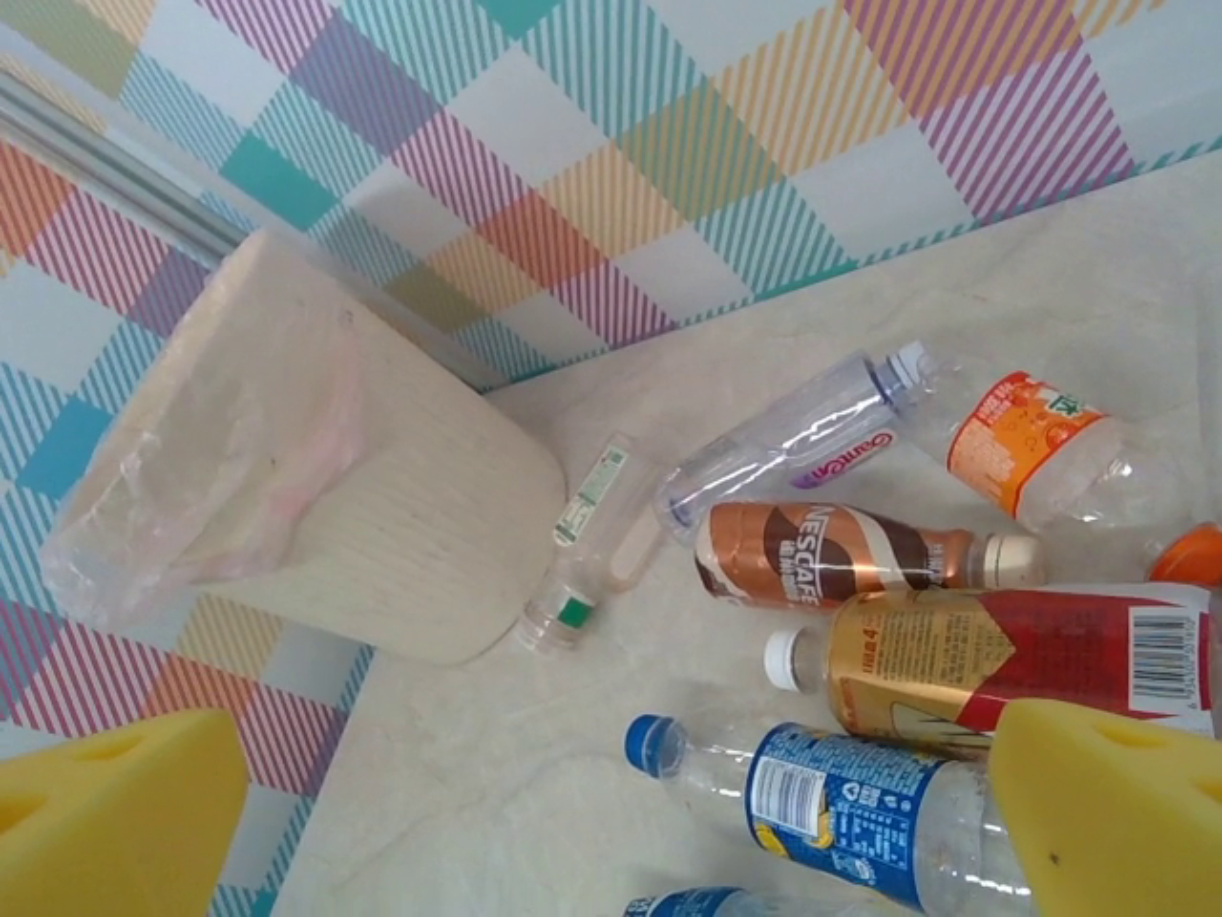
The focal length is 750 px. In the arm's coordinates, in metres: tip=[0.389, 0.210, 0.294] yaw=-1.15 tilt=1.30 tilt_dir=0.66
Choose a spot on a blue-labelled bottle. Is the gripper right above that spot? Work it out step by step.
Blue-labelled bottle: at (860, 793)
Spot straight below the gripper: below the image
Error right in the image ≈ -0.067 m
Error up in the image ≈ 0.066 m
Image right, in the arm's axes = (cos(yaw), sin(yaw)) = (cos(-1.15), sin(-1.15)) = (0.408, -0.913)
Image up, in the arm's axes = (-sin(yaw), cos(yaw)) = (0.913, 0.408)
Move = error right · image right + error up · image up = -0.067 · (0.408, -0.913) + 0.066 · (0.913, 0.408) = (0.033, 0.088) m
Goal = tip + move = (0.389, 0.210) + (0.033, 0.088) = (0.422, 0.298) m
Distance to move = √(0.033² + 0.088²) = 0.094 m
Lined up (within 0.02 m)? 0.094 ≥ 0.02, so no
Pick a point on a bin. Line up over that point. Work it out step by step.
Bin: at (287, 478)
Spot straight below the gripper: below the image
Error right in the image ≈ -0.311 m
Error up in the image ≈ 0.268 m
Image right, in the arm's axes = (cos(yaw), sin(yaw)) = (cos(-1.15), sin(-1.15)) = (0.408, -0.913)
Image up, in the arm's axes = (-sin(yaw), cos(yaw)) = (0.913, 0.408)
Move = error right · image right + error up · image up = -0.311 · (0.408, -0.913) + 0.268 · (0.913, 0.408) = (0.118, 0.393) m
Goal = tip + move = (0.389, 0.210) + (0.118, 0.393) = (0.507, 0.603) m
Distance to move = √(0.118² + 0.393²) = 0.410 m
Lined up before moving (within 0.02 m)? 0.410 ≥ 0.02, so no
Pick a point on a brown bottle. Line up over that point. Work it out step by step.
Brown bottle: at (831, 551)
Spot straight below the gripper: below the image
Error right in the image ≈ -0.055 m
Error up in the image ≈ 0.178 m
Image right, in the arm's axes = (cos(yaw), sin(yaw)) = (cos(-1.15), sin(-1.15)) = (0.408, -0.913)
Image up, in the arm's axes = (-sin(yaw), cos(yaw)) = (0.913, 0.408)
Move = error right · image right + error up · image up = -0.055 · (0.408, -0.913) + 0.178 · (0.913, 0.408) = (0.140, 0.123) m
Goal = tip + move = (0.389, 0.210) + (0.140, 0.123) = (0.529, 0.333) m
Distance to move = √(0.140² + 0.123²) = 0.186 m
Lined up before moving (within 0.02 m)? 0.186 ≥ 0.02, so no
